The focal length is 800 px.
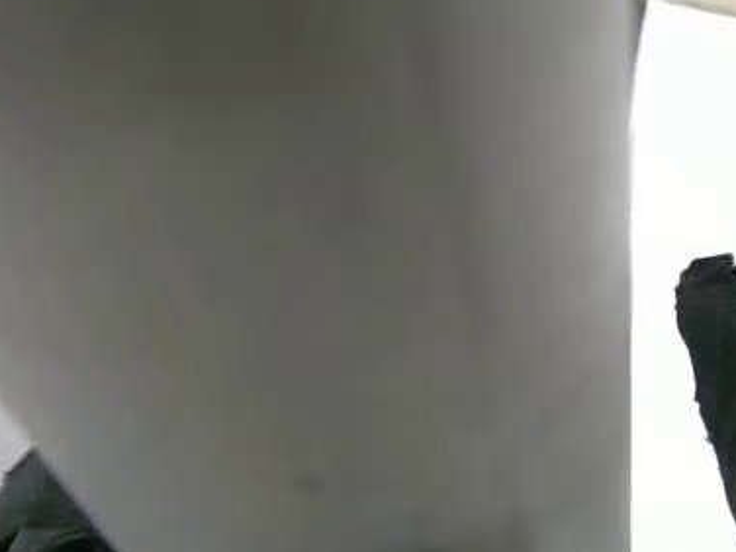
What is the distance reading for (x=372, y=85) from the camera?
0.049 metres

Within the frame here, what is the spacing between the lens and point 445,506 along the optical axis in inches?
2.39

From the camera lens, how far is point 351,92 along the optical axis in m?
0.049

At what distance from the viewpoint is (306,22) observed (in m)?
0.046

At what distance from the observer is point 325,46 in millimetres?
47

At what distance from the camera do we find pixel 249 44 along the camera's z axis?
1.82 inches

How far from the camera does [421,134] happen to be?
0.052m

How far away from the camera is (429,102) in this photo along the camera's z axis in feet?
0.168

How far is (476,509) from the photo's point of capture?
6.2 cm
